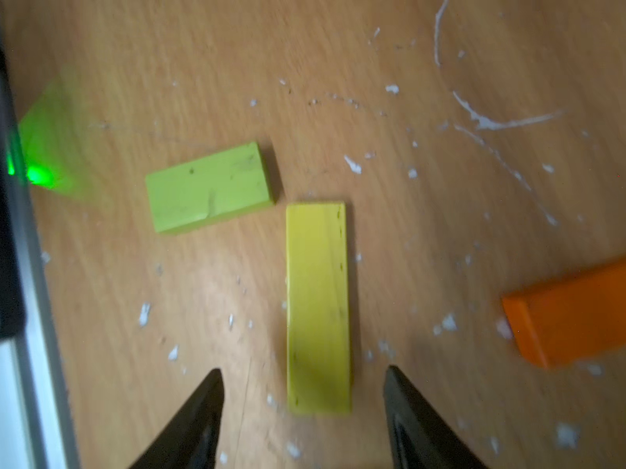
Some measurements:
> Advance the TCP 6 cm along its approach direction: would it remain short of the yellow block at pixel (x=318, y=304)?
no
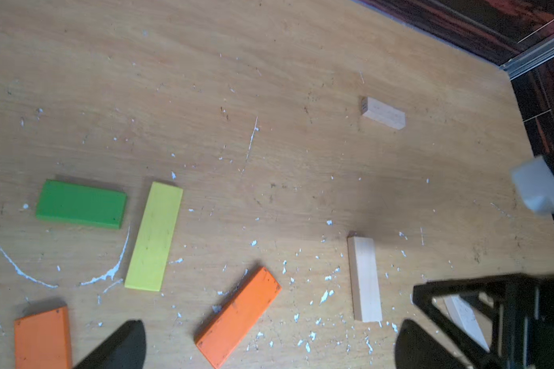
> Advance the TCP 20 cm along its approach direction: would it remain short of the orange plank at pixel (x=238, y=317)?
no
